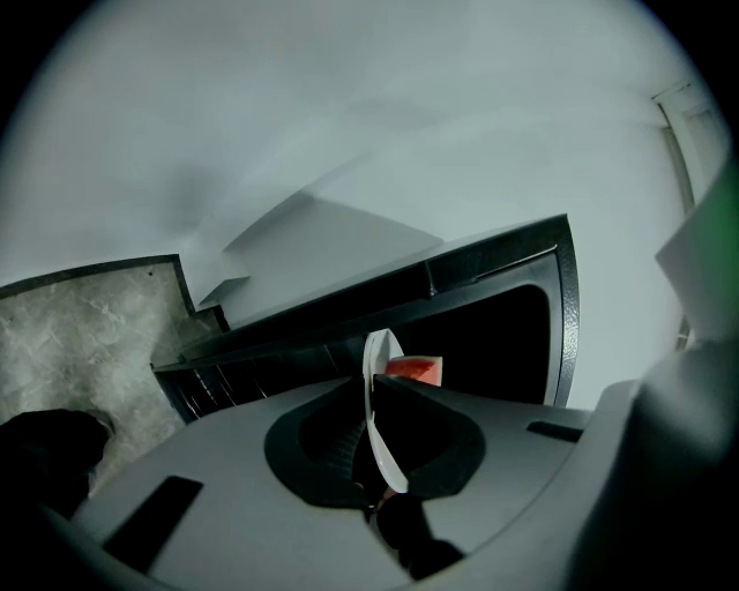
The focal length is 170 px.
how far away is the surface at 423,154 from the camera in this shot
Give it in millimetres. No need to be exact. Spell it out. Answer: Three hundred sixty-two millimetres
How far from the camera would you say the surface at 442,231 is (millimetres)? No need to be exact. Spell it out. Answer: Four hundred two millimetres
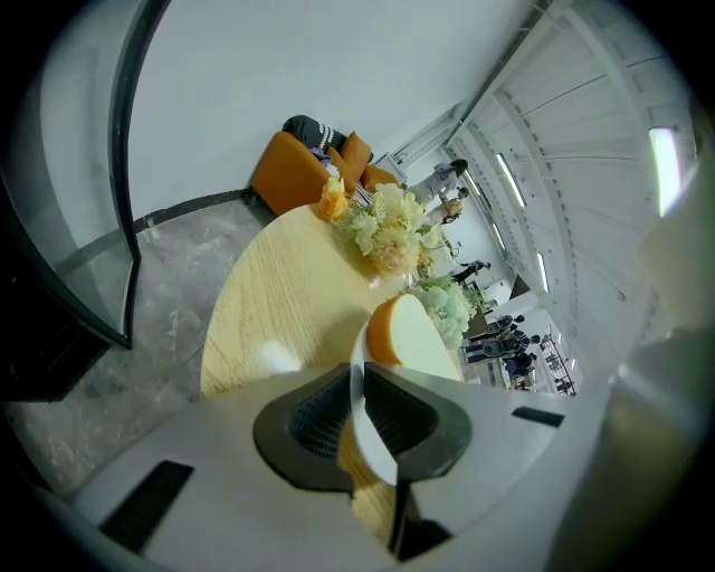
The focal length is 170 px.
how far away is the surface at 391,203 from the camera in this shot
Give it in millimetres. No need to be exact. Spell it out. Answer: Two hundred twenty-four millimetres
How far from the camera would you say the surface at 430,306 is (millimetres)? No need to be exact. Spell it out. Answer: Two hundred fifty-nine millimetres
